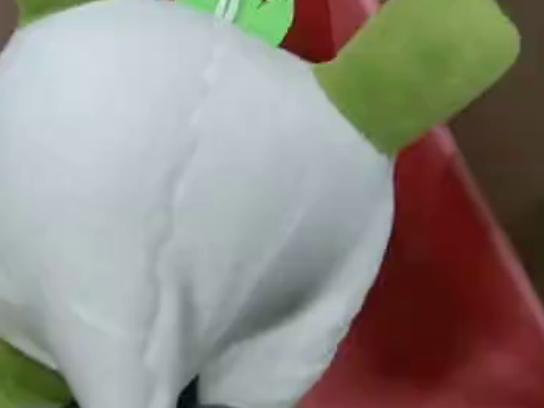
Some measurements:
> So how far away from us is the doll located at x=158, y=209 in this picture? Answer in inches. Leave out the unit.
4.9
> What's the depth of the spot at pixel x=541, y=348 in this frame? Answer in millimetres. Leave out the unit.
302
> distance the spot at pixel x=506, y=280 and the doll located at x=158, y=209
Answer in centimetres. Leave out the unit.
22.0
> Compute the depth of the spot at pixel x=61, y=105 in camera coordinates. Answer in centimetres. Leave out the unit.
12.4
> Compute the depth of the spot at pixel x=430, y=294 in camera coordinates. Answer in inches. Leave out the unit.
14.3
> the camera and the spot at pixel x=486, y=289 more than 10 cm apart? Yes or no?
yes
